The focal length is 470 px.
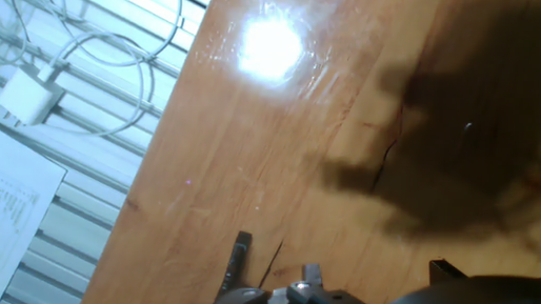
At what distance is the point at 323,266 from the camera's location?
0.50 metres

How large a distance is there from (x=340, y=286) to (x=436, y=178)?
0.501 feet

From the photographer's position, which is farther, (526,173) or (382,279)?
(382,279)

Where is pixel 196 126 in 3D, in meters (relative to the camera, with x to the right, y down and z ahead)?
(-0.075, -0.025, 0.484)

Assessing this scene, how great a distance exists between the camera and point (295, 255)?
1.645 feet

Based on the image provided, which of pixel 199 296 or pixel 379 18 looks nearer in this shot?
pixel 379 18

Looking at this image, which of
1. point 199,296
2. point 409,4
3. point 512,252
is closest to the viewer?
point 409,4

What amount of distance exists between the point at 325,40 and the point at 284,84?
0.06 metres

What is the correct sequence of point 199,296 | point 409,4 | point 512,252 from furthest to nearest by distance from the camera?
point 199,296, point 512,252, point 409,4

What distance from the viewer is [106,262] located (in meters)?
0.52

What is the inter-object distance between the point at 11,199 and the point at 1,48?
15.6cm

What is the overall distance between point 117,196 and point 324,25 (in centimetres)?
27.7

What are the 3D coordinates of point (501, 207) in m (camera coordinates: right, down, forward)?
(0.233, 0.056, 0.470)

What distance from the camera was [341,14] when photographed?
450 millimetres

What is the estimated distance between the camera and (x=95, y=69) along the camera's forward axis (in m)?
0.49

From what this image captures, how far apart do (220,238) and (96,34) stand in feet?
0.78

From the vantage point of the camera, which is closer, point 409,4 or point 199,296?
point 409,4

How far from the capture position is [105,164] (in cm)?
50.6

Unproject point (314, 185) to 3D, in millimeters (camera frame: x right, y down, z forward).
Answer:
(45, 35, 485)

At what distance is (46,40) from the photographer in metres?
0.48

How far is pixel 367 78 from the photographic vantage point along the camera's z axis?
1.504ft

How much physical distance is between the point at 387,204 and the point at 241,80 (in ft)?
0.64

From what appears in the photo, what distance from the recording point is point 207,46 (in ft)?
1.53
